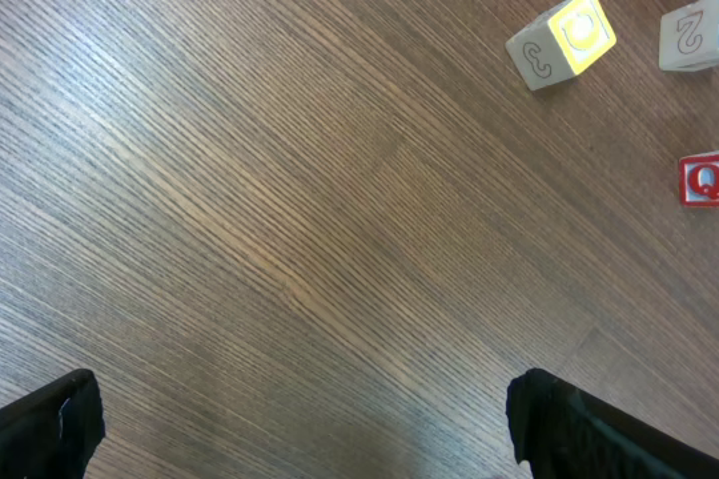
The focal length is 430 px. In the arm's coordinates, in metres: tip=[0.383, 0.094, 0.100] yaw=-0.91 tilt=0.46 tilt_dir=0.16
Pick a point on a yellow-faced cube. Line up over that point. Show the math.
Yellow-faced cube: pixel (567, 39)
Spot straight below the gripper: (256, 297)
Gap right in the image: about 0.140 m
Gap up in the image: about 0.123 m
Image right, in the arm's axes = (cos(yaw), sin(yaw)) = (cos(-0.91), sin(-0.91)) = (0.614, -0.790)
Image up, in the arm's axes = (-sin(yaw), cos(yaw)) = (0.790, 0.614)
Move = gap right * image right + gap up * image up = 0.140 * (0.614, -0.790) + 0.123 * (0.790, 0.614) = (0.183, -0.035) m
Goal = tip + move = (0.383, 0.094) + (0.183, -0.035) = (0.566, 0.059) m
Distance to move = sqrt(0.183^2 + (-0.035)^2) = 0.186 m
Lined up before the move (within 0.02 m)? 0.186 >= 0.02, so no
